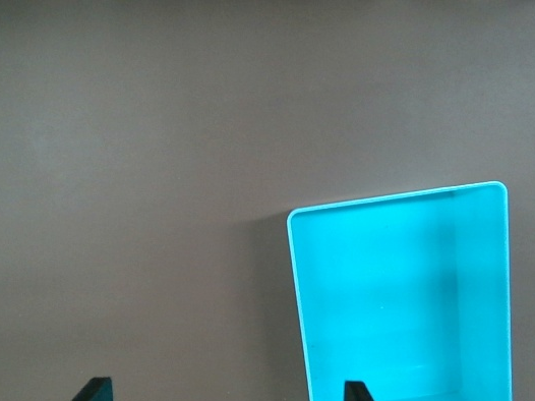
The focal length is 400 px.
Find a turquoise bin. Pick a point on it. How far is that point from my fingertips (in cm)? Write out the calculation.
Where the fingertips would meet: at (231, 389), depth ~ 16.4 cm
Turquoise bin: at (401, 275), depth ~ 54.2 cm
Ahead = object depth - fingertip depth = 54.2 - 16.4 = 37.8 cm
Right of the fingertips ~ 20.9 cm
Down from the fingertips ~ -1.9 cm
Distance = sqrt(ahead**2 + right**2 + down**2) = sqrt(37.8**2 + 20.9**2 + (-1.9)**2) = 43.2 cm
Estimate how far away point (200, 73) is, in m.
0.495
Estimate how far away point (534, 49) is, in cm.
48.9
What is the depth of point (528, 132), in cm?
50.7
